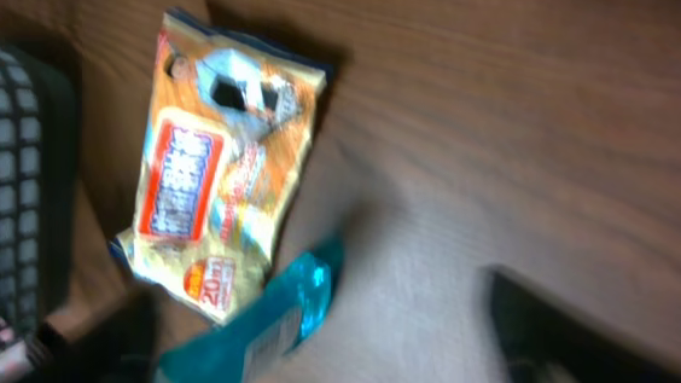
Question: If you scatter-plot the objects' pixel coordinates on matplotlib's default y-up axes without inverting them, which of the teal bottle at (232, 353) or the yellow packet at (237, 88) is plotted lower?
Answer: the yellow packet

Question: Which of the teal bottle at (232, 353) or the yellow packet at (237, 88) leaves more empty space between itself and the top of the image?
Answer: the teal bottle

